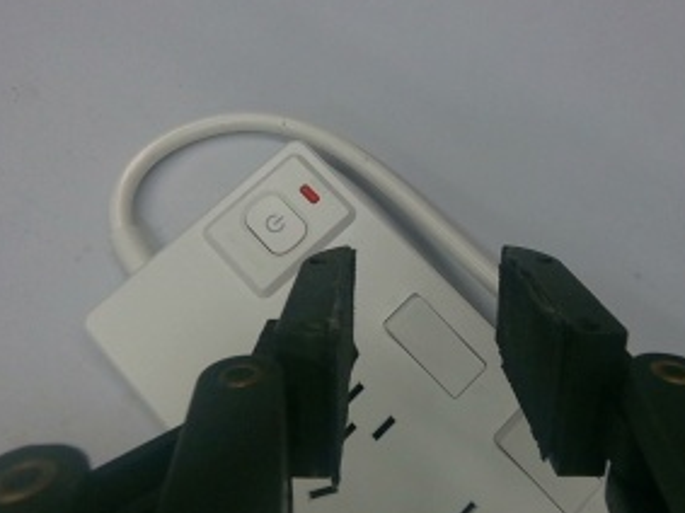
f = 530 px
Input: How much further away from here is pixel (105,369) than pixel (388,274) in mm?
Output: 24
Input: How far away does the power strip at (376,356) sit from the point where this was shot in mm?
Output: 148
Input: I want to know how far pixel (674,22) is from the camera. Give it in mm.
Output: 194
